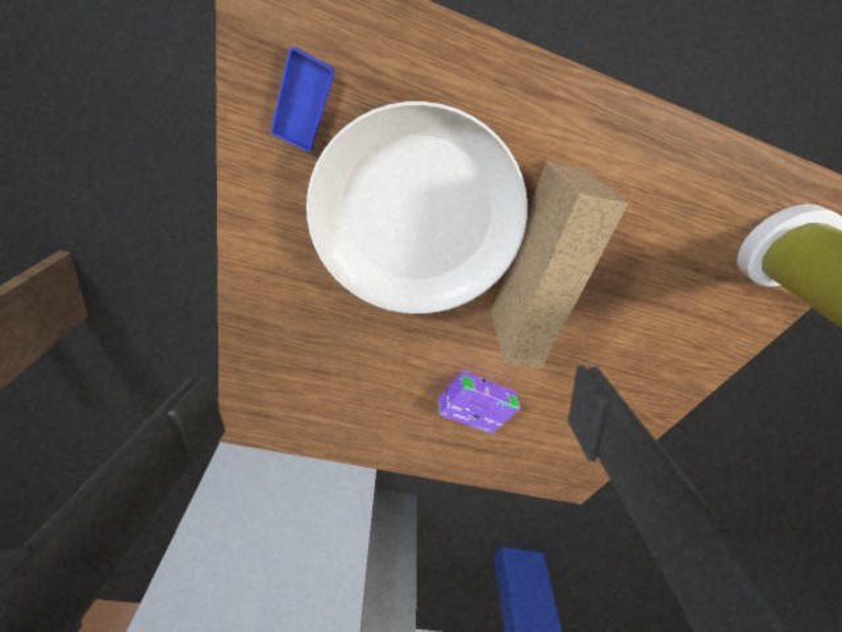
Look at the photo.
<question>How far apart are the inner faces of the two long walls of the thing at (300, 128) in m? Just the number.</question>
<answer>0.033</answer>
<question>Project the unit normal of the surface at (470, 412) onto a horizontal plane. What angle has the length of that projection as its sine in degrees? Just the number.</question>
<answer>0</answer>
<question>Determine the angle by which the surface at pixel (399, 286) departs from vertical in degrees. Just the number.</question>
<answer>63</answer>
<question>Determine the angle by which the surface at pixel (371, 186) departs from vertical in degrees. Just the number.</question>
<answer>90</answer>
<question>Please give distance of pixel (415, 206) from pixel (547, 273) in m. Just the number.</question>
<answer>0.152</answer>
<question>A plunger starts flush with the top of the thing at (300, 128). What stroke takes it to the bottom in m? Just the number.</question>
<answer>0.008</answer>
